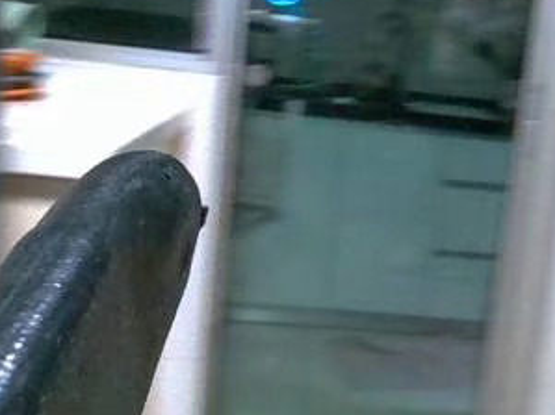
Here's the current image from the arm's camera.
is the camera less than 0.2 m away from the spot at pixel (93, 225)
Yes.
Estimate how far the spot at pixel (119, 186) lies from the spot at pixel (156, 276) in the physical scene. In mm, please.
11 mm.
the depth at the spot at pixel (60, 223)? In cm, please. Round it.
8 cm.
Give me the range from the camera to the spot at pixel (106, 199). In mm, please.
84 mm.
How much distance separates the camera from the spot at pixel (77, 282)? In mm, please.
71 mm.
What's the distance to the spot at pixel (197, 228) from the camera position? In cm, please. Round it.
11 cm.
